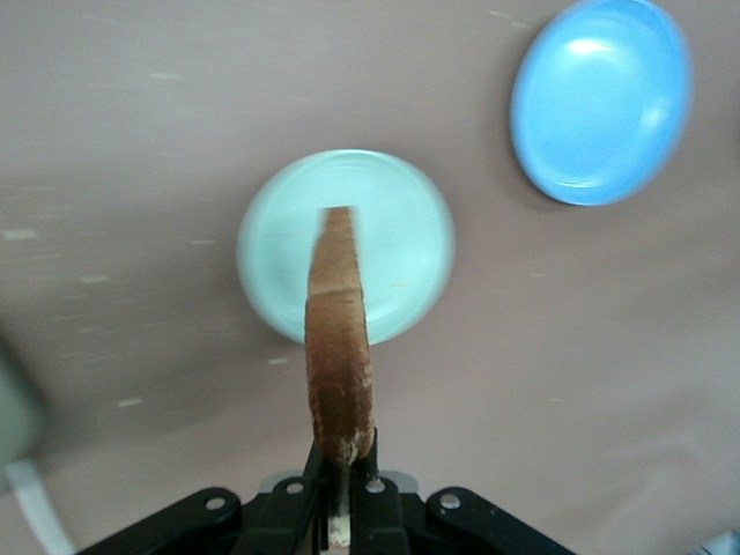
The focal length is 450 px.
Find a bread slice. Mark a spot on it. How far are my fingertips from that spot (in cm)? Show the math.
Where the fingertips would meet: pixel (345, 451), depth ≈ 16.4 cm
Bread slice: pixel (338, 346), depth ≈ 12.5 cm
Forward = object depth − fingertip depth = 12.5 − 16.4 = -3.9 cm
Right of the fingertips ≈ 0.0 cm
Down from the fingertips ≈ -4.4 cm
Distance = √(forward² + right² + down²) = √((-3.9)² + 0.0² + (-4.4)²) = 5.9 cm
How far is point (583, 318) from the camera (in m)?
0.56
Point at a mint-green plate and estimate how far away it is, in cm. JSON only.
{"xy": [399, 243], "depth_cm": 46.4}
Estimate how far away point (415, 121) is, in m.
0.43
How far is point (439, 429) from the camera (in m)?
0.57
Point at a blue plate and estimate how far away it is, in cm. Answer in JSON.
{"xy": [601, 104], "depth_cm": 46.8}
